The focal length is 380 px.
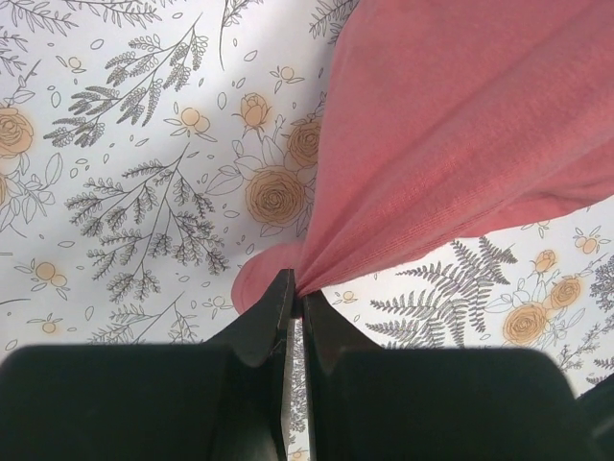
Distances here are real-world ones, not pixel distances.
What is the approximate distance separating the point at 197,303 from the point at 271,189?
3.78 inches

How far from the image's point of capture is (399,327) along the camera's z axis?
0.296 m

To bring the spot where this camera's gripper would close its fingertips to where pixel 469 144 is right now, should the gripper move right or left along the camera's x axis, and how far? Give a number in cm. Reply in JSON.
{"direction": "right", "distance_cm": 5.1}

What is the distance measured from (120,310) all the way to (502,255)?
284 millimetres

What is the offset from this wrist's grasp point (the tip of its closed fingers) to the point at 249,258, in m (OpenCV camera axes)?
(-0.033, -0.001, 0.109)

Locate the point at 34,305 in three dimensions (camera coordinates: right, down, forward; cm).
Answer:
(-17.8, 4.8, 24.9)

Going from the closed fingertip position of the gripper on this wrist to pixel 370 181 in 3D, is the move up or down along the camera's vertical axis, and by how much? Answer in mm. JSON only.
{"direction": "up", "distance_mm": 35}

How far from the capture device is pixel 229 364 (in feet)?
0.117

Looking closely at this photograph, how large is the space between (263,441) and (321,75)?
21.2 cm

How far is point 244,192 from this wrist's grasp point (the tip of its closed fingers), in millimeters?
111

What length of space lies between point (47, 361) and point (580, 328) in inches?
15.82

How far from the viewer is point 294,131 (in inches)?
9.31

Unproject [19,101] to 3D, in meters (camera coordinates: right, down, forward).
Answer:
(-0.158, -0.075, 0.210)

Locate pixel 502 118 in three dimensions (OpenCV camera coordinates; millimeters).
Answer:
(59, -34, 109)

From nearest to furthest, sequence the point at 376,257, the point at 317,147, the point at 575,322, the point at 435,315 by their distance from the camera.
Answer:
the point at 376,257 → the point at 317,147 → the point at 435,315 → the point at 575,322

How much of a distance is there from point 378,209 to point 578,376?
356 millimetres

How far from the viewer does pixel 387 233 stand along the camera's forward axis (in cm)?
11.2

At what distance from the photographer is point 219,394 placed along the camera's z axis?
32 millimetres

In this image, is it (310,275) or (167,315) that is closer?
(310,275)

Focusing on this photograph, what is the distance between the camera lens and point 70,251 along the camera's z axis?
24.1 centimetres

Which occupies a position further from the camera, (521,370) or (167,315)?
(167,315)

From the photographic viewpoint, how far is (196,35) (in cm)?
21.2

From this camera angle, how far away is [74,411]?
0.098 ft

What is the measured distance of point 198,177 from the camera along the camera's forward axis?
237mm

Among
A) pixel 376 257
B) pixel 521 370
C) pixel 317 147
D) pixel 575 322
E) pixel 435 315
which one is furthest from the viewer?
pixel 575 322

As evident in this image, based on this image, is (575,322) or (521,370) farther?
(575,322)
